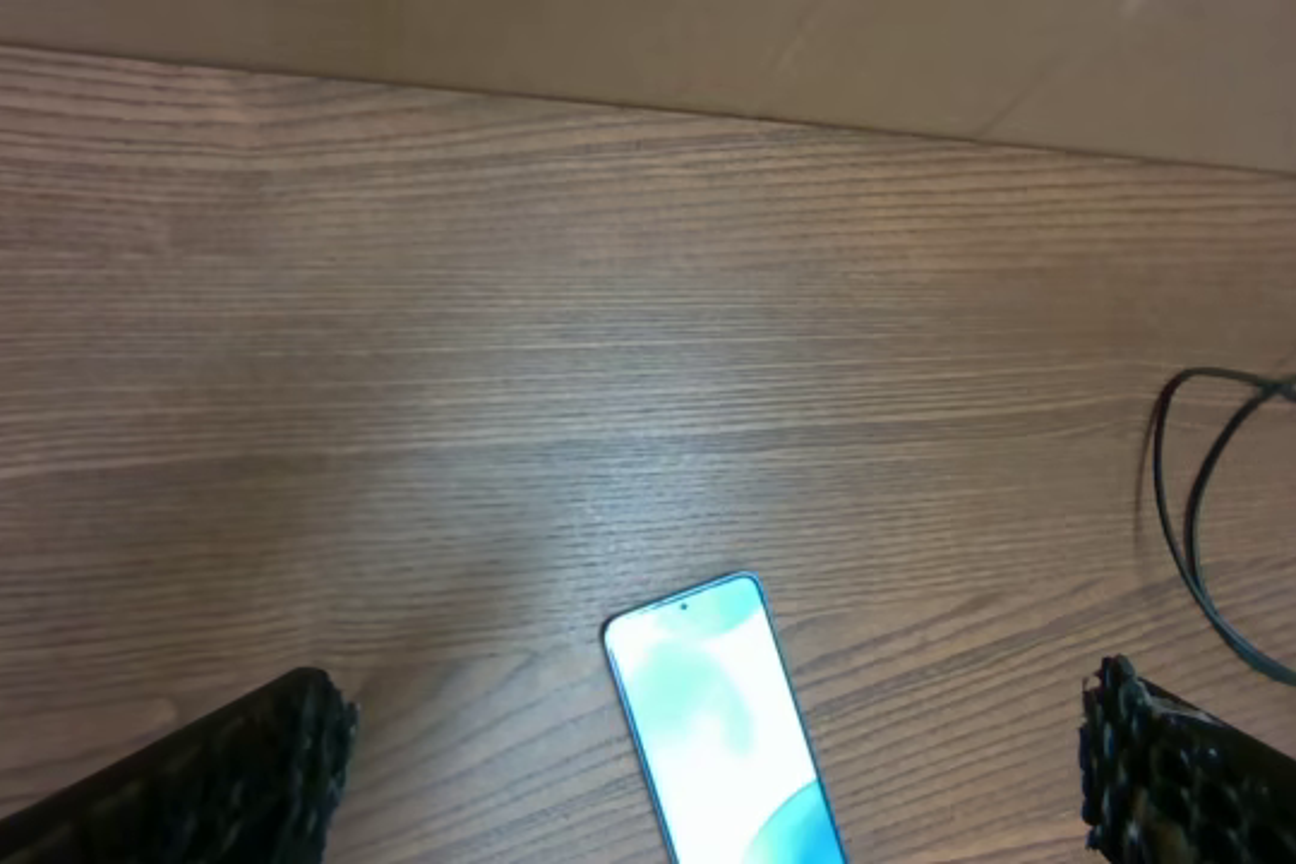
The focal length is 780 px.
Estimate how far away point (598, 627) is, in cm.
34.4
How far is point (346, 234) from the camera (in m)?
0.333
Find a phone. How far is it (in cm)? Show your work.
Position in the image: (728, 759)
Endpoints: (641, 763), (796, 714)
Size in the image = √((796 − 641)² + (763 − 714)²) = 163 px
True size ≈ 7.3 cm
Distance from the camera = focal length × true size / size in the image = 780 × 7.3 / 163 = 34.9 cm
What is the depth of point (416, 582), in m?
0.323
